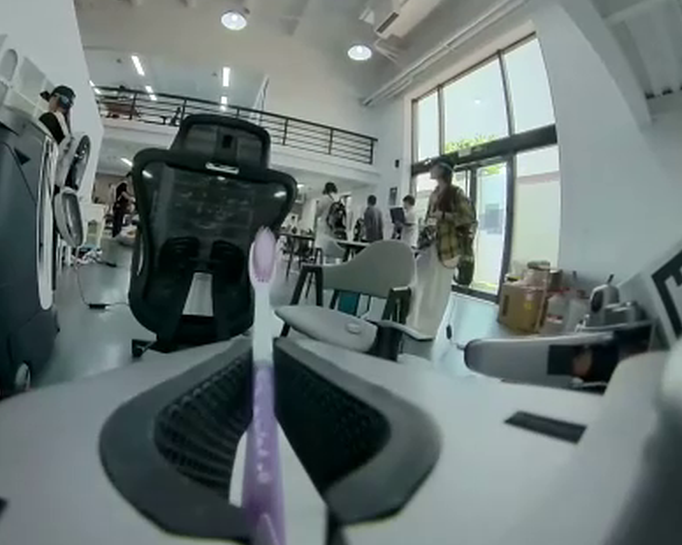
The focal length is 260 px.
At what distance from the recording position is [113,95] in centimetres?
355.0

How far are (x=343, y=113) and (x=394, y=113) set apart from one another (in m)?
1.274

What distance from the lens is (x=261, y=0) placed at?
11.509 feet

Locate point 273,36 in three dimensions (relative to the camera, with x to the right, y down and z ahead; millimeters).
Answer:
(-1199, -5242, 4314)

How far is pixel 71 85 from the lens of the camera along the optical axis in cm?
136.3

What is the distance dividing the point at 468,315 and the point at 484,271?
1.652 metres

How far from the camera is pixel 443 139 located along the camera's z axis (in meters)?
5.293

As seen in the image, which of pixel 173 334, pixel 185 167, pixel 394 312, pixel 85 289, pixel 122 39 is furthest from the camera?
pixel 122 39

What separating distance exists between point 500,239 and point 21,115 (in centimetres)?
555.9

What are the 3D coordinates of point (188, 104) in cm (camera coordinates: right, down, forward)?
(-323.6, -369.2, 440.0)

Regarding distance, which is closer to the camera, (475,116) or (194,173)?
(194,173)

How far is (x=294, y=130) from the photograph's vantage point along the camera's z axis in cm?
556.3

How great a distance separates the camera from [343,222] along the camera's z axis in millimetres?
4111

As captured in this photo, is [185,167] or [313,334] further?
[313,334]

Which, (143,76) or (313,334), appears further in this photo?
(143,76)

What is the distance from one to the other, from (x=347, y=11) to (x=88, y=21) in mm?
5778

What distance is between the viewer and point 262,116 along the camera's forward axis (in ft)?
16.944

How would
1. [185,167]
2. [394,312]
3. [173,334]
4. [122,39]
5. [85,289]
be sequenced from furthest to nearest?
[122,39], [85,289], [394,312], [173,334], [185,167]

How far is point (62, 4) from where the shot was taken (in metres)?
0.707

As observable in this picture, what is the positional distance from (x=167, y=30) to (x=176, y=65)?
2.760 feet

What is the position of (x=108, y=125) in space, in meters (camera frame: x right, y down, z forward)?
(-4.624, -2.858, 3.425)

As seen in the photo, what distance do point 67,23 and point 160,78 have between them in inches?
155.58

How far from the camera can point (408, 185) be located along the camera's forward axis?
6130 millimetres
